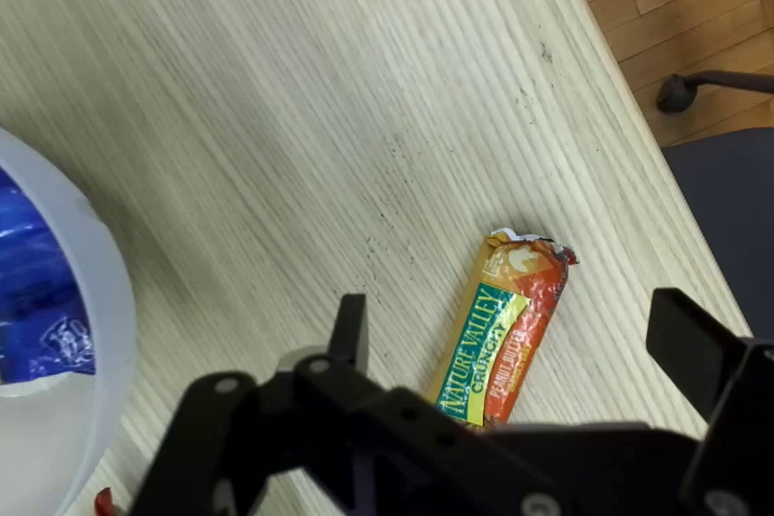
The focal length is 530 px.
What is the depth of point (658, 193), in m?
0.267
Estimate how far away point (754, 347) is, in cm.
12.2
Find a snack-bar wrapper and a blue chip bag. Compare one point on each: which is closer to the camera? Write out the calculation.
Snack-bar wrapper: pixel (518, 278), depth ≈ 24.5 cm
Blue chip bag: pixel (18, 328), depth ≈ 20.4 cm
Compare the depths: 20.4 < 24.5
Closer to the camera: blue chip bag
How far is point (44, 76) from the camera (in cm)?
24.6
